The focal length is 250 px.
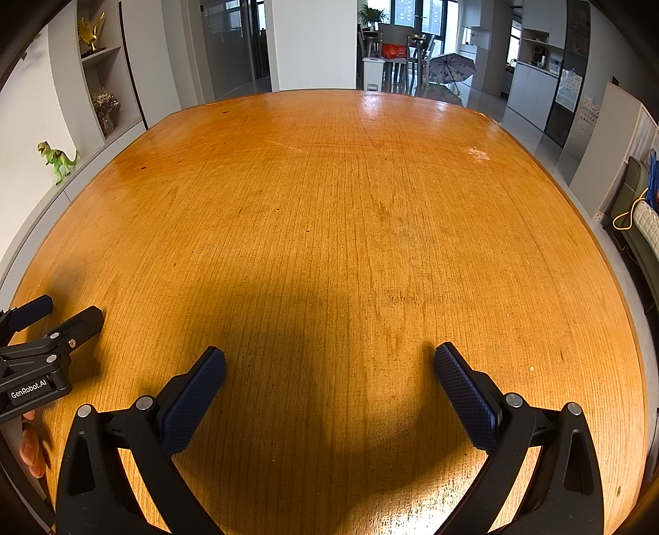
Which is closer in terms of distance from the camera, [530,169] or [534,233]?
[534,233]

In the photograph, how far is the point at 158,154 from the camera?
0.909ft

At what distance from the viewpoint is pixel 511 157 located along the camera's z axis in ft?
0.820

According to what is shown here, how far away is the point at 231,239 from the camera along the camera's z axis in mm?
161

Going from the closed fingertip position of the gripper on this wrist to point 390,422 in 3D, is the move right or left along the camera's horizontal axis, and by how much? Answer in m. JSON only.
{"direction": "right", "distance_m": 0.025}

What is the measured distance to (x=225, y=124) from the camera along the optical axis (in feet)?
1.038

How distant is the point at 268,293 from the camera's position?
0.442 feet

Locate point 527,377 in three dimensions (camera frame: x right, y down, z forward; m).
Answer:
(0.105, 0.053, 0.096)

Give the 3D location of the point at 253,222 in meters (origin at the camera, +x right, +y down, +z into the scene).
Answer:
(-0.054, -0.039, 0.170)

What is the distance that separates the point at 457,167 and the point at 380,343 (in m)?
0.204

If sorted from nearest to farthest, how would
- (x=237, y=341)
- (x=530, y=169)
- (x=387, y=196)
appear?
1. (x=237, y=341)
2. (x=387, y=196)
3. (x=530, y=169)

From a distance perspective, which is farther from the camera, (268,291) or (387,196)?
(387,196)

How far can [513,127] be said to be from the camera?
195.3 centimetres

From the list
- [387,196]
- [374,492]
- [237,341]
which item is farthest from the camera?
[387,196]

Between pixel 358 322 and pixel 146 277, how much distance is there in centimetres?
14.6

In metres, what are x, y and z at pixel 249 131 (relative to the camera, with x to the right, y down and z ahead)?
(-0.107, -0.196, 0.284)

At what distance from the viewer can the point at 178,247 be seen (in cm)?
15.9

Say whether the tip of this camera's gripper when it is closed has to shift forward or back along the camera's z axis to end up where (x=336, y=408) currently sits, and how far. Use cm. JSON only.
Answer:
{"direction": "back", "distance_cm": 3.1}

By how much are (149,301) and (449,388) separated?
0.173 m

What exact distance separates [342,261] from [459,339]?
0.257 ft

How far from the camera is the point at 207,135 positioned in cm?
29.4

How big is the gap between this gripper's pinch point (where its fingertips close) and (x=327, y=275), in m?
0.039

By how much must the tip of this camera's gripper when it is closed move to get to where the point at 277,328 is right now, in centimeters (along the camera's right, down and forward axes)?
(-2.7, -1.1, -0.7)

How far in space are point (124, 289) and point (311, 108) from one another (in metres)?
0.357

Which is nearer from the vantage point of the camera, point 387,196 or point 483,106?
point 387,196

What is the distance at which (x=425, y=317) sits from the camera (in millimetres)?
122

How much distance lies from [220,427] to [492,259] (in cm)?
18.5
